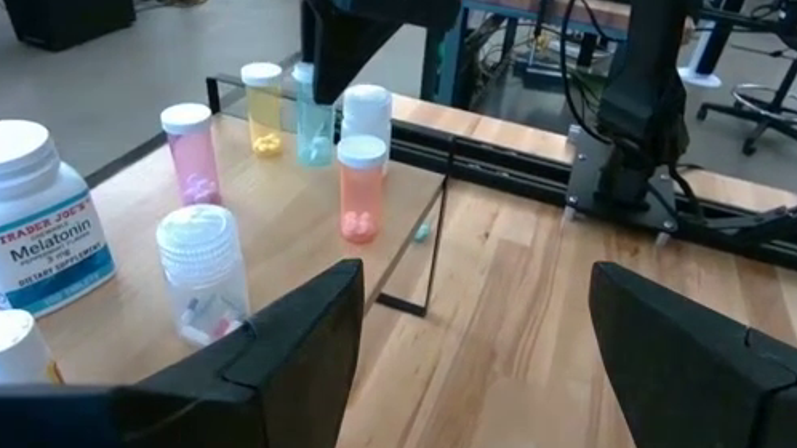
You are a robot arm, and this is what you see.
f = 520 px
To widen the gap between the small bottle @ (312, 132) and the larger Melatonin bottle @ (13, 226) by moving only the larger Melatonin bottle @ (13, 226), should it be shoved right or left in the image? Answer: left
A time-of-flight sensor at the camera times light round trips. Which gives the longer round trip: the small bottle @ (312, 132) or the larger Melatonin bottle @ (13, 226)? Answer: the small bottle
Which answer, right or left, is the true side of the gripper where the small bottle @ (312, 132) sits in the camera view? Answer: left
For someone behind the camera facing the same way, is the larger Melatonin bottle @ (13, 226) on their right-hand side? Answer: no
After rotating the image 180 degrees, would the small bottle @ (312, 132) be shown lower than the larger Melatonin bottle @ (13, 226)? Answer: yes
